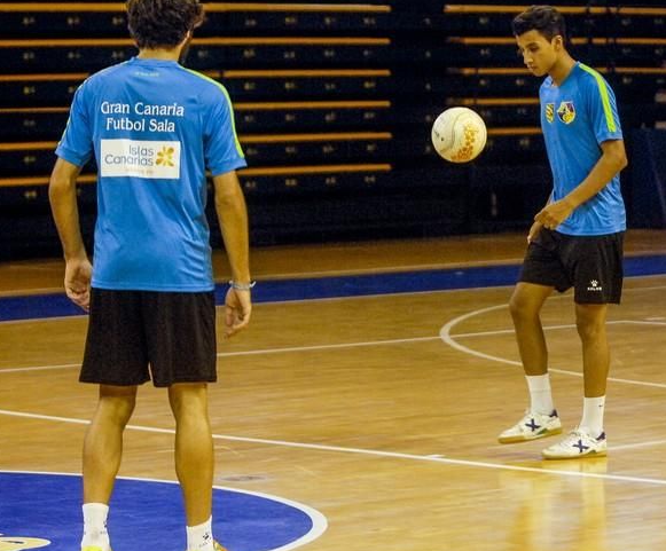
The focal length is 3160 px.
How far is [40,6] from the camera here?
35.1 meters

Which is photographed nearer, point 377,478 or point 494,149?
point 377,478

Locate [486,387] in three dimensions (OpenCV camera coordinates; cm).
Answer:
(88, 65, 1819)

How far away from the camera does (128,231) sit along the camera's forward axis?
10.1 metres

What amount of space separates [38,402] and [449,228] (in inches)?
891

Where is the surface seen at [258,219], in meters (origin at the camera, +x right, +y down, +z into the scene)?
(-0.87, -0.65, 36.81)

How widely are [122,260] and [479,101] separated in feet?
99.3

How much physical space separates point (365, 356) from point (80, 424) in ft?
16.1

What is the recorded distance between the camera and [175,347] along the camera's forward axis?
10062 millimetres

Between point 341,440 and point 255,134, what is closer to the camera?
point 341,440

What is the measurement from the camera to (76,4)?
35653 mm

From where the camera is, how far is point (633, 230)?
132ft

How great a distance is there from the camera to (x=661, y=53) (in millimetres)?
42857

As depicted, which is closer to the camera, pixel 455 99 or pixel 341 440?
pixel 341 440

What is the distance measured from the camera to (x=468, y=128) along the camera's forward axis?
16547 millimetres

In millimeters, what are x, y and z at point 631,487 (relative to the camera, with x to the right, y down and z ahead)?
(1207, 859, 12818)

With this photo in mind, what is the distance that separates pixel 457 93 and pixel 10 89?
7331 millimetres

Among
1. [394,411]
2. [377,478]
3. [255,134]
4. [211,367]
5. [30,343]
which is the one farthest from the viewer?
[255,134]

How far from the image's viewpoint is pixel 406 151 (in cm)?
3910

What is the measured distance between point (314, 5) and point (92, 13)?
390cm

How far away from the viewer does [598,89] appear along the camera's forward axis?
14.0 meters

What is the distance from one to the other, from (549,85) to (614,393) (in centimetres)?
360

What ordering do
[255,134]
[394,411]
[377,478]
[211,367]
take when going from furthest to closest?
1. [255,134]
2. [394,411]
3. [377,478]
4. [211,367]
